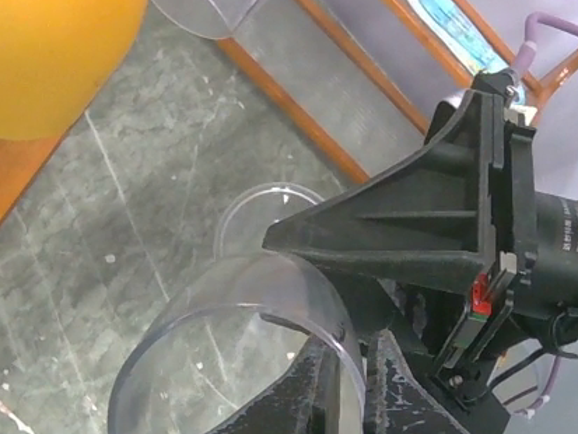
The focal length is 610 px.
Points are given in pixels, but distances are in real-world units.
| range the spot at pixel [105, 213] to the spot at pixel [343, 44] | 0.394 m |
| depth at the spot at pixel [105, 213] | 0.468 m |
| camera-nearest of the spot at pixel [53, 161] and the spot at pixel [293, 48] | the spot at pixel [53, 161] |
